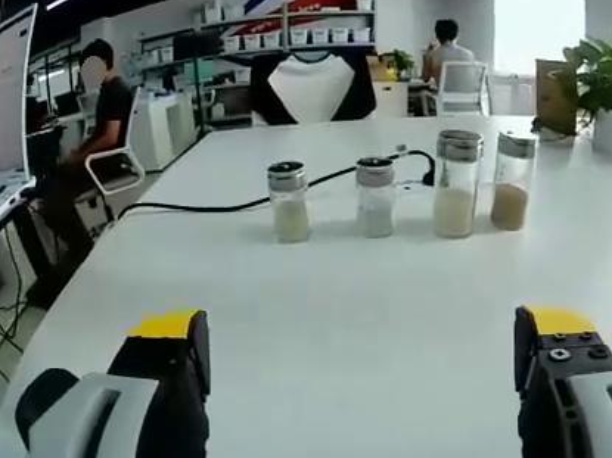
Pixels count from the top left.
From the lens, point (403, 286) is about 0.30 m away.
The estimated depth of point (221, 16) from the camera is 4.23 m.
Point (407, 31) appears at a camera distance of 4.20 m.
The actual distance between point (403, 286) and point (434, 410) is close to 0.14 m.
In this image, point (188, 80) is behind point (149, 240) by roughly 3.08 m.
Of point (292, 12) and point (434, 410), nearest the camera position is point (434, 410).
